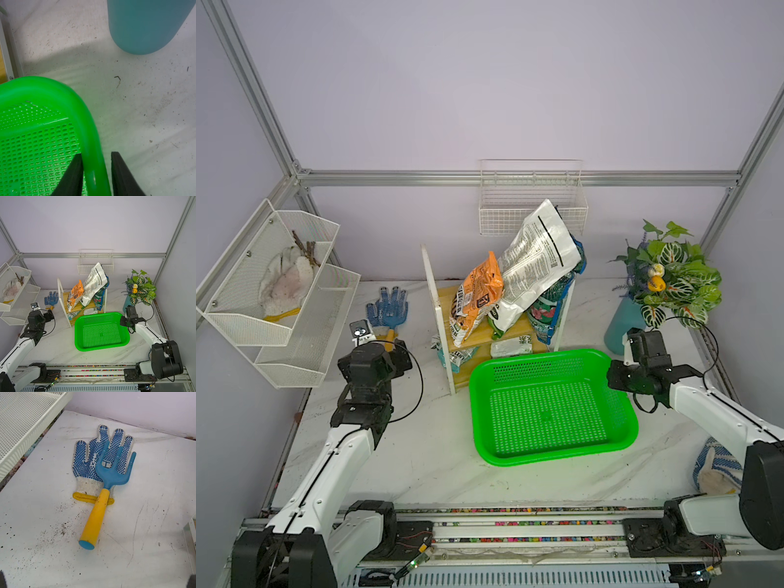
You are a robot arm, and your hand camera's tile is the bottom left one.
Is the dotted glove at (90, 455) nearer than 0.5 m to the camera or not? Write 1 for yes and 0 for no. 1
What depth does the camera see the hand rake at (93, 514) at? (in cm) Looks like 31.4 cm.
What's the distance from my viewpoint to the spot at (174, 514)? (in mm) 346 mm from the camera.
